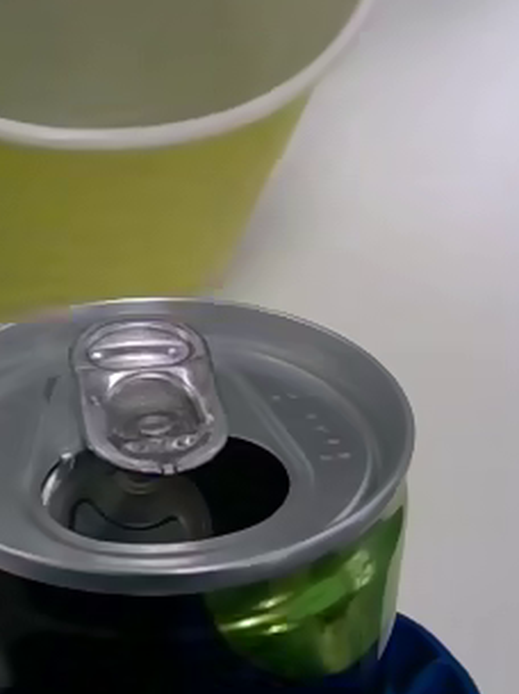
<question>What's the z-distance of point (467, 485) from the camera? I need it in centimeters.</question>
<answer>48</answer>
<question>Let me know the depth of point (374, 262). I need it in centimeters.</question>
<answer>52</answer>
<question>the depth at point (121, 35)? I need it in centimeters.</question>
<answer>45</answer>
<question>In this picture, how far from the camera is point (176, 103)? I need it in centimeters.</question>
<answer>47</answer>
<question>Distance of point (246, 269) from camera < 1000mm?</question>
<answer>Yes</answer>
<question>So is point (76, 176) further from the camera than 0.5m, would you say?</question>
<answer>No</answer>
